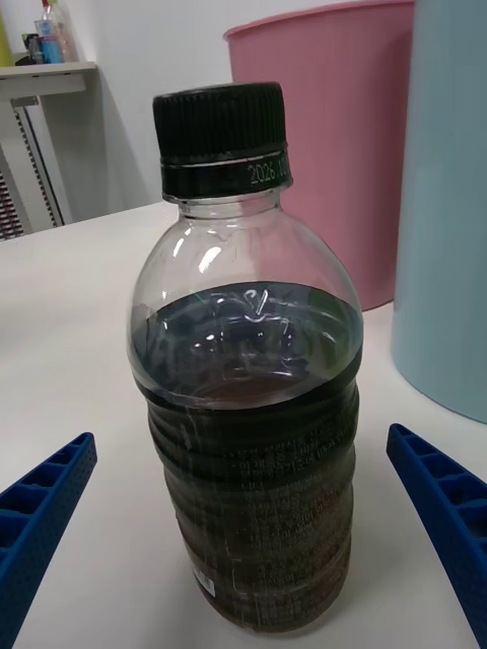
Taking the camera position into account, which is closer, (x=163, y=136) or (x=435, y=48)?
(x=163, y=136)

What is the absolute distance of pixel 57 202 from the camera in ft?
9.72

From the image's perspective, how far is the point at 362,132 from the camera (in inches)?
10.90

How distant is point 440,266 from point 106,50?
128.5cm

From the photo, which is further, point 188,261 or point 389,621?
point 389,621

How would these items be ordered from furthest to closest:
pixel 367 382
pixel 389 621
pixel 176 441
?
pixel 367 382
pixel 389 621
pixel 176 441

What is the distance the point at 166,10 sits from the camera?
787mm

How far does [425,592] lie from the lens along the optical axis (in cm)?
16.0

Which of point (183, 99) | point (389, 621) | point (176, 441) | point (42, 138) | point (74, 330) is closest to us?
point (183, 99)

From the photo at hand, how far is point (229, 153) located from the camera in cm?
8.4

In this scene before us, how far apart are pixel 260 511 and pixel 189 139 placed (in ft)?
0.32

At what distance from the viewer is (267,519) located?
11.4 centimetres

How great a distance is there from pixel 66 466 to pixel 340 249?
10.51 inches

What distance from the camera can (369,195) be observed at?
0.991ft

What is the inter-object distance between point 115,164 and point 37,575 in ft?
5.06

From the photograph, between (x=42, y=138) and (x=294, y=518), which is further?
(x=42, y=138)

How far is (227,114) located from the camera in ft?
0.26

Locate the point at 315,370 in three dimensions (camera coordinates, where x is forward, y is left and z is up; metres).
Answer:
(0.096, -0.018, -0.010)

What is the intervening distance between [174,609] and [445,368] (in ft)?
0.62

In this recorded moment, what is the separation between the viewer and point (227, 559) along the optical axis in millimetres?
126

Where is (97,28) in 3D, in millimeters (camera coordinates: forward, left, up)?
(1122, 404, 852)

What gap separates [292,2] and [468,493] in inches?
24.72

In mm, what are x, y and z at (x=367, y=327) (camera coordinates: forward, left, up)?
(336, -108, 0)
